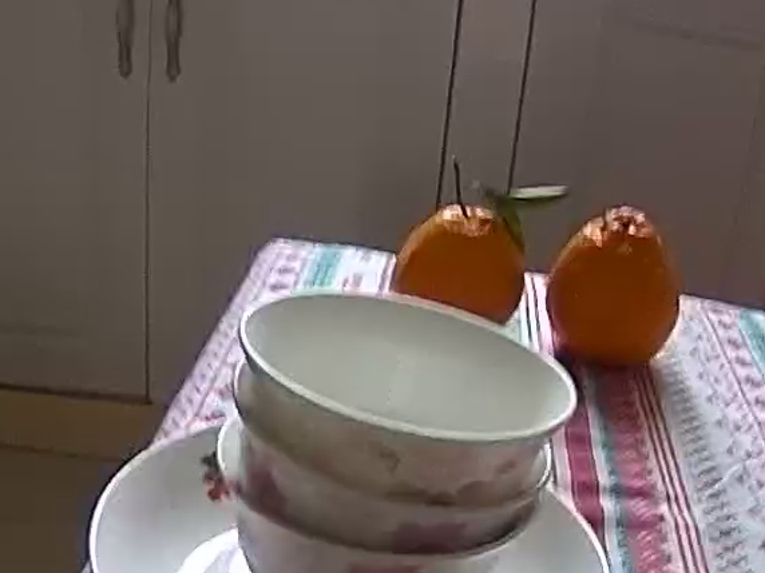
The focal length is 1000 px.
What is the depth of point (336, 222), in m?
1.259
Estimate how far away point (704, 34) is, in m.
1.095
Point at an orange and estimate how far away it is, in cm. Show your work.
Location: (613, 278)
Edge pixels: (613, 209), (613, 365)
Size in the image = 365 - 209 = 156 px
True size ≈ 9.3 cm
Depth = focal length · true size / size in the image = 1000 · 9.3 / 156 = 59.6 cm
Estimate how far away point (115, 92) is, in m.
1.199
